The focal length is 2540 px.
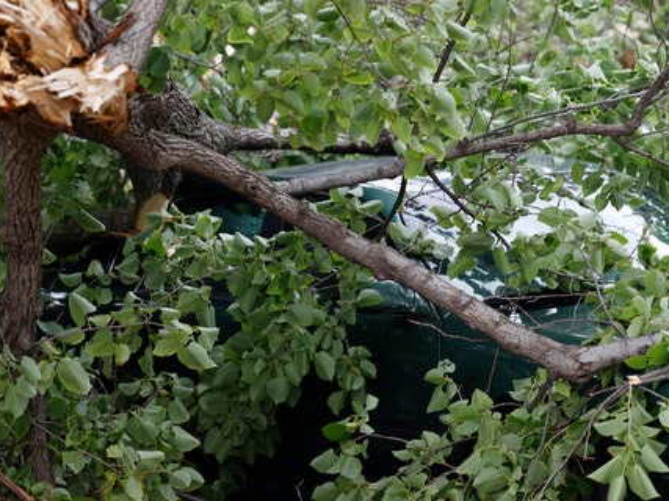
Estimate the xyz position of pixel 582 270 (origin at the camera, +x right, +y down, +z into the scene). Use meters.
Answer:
(0.77, 0.06, 7.90)

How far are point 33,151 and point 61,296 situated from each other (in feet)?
13.8

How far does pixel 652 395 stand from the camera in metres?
7.30

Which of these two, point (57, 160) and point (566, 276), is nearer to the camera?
point (566, 276)

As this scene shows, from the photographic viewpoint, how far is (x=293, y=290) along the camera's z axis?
27.0ft

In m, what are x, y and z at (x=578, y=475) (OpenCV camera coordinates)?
(0.72, 0.66, 7.46)

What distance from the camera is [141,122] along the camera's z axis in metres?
7.35

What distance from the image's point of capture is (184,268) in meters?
7.93

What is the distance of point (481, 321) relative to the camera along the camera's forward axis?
23.7 ft

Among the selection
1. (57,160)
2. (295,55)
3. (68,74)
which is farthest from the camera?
(57,160)

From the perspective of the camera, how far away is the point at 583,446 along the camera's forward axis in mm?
7088

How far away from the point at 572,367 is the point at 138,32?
168cm

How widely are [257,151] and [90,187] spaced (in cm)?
108

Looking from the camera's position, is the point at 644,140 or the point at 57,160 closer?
the point at 644,140

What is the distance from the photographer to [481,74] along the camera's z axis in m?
8.39

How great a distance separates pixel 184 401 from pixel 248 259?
1.06 meters

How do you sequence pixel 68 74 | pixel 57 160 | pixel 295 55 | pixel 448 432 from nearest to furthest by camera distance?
1. pixel 68 74
2. pixel 295 55
3. pixel 448 432
4. pixel 57 160

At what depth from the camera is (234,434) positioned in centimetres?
879

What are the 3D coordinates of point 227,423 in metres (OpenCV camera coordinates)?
(-0.37, 0.60, 8.74)

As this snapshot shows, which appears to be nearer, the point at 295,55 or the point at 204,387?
the point at 295,55

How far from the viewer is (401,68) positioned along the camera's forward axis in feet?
20.8

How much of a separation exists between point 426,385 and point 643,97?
1509mm

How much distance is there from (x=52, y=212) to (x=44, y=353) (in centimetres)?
127
